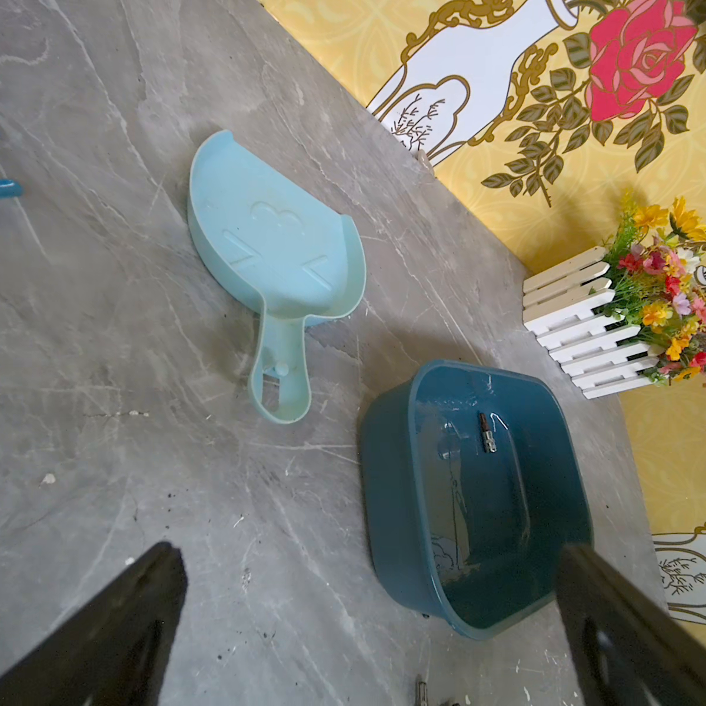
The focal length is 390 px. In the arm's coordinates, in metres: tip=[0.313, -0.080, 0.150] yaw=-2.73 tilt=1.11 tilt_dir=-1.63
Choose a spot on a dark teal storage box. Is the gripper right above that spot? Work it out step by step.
Dark teal storage box: at (473, 516)
Going straight down, the gripper lands at: (163, 558)
Offset right in the picture ≈ 0.265 m
Offset up in the picture ≈ 0.028 m
Picture right, in the arm's axes = (cos(yaw), sin(yaw)) = (cos(-2.73), sin(-2.73)) = (-0.916, -0.400)
Picture up, in the arm's axes = (-sin(yaw), cos(yaw)) = (0.400, -0.916)
Move = offset right × picture right + offset up × picture up = 0.265 × (-0.916, -0.400) + 0.028 × (0.400, -0.916) = (-0.232, -0.132) m
New position = tip + move = (0.313, -0.080) + (-0.232, -0.132) = (0.081, -0.212) m
Distance to move = √((-0.232)² + (-0.132)²) = 0.267 m
Lined up (within 0.02 m)? 0.267 ≥ 0.02, so no
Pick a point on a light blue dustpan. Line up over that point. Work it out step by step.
Light blue dustpan: at (276, 243)
Going straight down, the gripper lands at: (163, 558)
Offset right in the picture ≈ 0.040 m
Offset up in the picture ≈ 0.201 m
Picture right, in the arm's axes = (cos(yaw), sin(yaw)) = (cos(-2.73), sin(-2.73)) = (-0.916, -0.400)
Picture up, in the arm's axes = (-sin(yaw), cos(yaw)) = (0.400, -0.916)
Move = offset right × picture right + offset up × picture up = 0.040 × (-0.916, -0.400) + 0.201 × (0.400, -0.916) = (0.044, -0.200) m
New position = tip + move = (0.313, -0.080) + (0.044, -0.200) = (0.357, -0.280) m
Distance to move = √(0.044² + (-0.200)²) = 0.205 m
Lined up before the move (within 0.02 m)? 0.205 ≥ 0.02, so no
